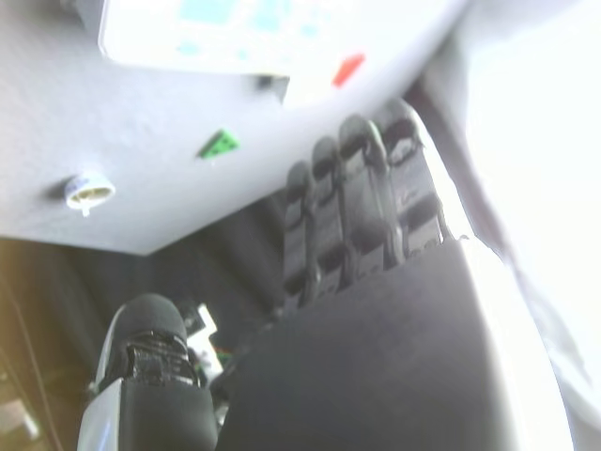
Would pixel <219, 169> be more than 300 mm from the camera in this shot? yes
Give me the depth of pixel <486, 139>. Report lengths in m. The camera is 0.544 m from pixel <486, 139>.
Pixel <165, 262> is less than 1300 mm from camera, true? yes
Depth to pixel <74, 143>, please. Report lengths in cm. Maybe 25.3 cm.
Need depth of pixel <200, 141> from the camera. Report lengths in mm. That's 364 mm.
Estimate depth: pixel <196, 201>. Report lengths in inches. Maybe 21.8 in.
